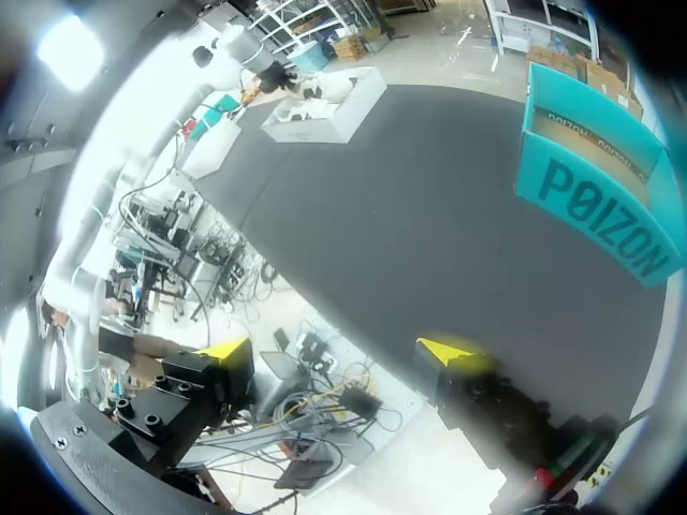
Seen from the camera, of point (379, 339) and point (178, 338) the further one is point (178, 338).
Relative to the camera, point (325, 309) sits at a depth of 452 millimetres.
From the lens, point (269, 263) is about 581 millimetres away.
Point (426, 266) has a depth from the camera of 371 millimetres.
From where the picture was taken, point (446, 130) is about 427 millimetres away.
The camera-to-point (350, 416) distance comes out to 935 millimetres.
